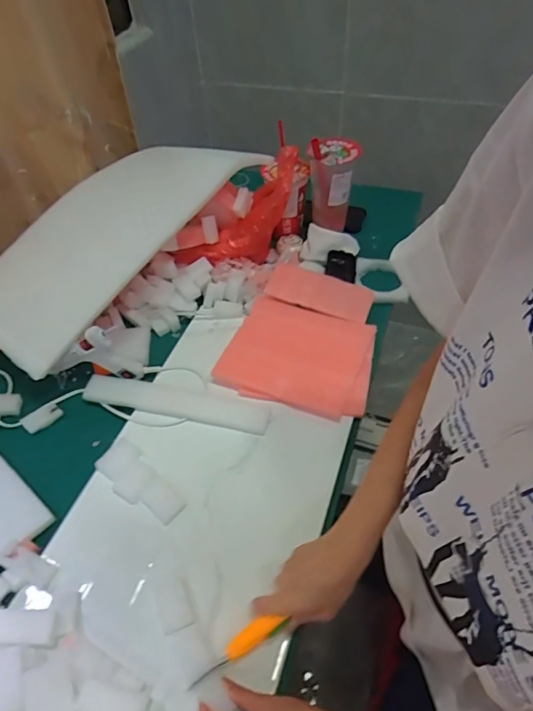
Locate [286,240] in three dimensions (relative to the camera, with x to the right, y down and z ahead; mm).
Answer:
(38, -217, 867)

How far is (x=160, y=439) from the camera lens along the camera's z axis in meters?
0.612

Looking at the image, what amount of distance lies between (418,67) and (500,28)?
18.4 centimetres

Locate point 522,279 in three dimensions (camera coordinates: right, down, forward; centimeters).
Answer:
(14.5, -4.3, 26.2)

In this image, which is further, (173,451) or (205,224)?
(205,224)

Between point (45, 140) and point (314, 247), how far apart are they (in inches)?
20.51

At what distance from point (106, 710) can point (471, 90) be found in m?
1.436

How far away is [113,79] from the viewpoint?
3.176ft

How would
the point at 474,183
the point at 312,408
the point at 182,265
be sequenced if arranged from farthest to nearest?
the point at 182,265 → the point at 312,408 → the point at 474,183

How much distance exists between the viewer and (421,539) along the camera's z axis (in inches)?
12.82

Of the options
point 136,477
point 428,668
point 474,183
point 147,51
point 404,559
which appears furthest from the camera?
point 147,51

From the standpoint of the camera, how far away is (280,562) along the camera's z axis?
511 mm

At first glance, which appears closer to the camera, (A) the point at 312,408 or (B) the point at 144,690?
(B) the point at 144,690

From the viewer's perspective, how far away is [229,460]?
59.3 centimetres

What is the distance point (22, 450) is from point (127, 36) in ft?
3.238

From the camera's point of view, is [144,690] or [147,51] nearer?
[144,690]

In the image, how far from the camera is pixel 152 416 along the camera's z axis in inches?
25.12

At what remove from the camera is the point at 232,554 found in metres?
0.519

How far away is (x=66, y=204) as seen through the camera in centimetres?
68.7

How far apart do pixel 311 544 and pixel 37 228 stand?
0.580 meters

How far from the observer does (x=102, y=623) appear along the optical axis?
0.457 m

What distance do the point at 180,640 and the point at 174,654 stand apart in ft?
0.044

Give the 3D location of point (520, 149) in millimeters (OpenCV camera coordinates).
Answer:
(137, -110, 251)
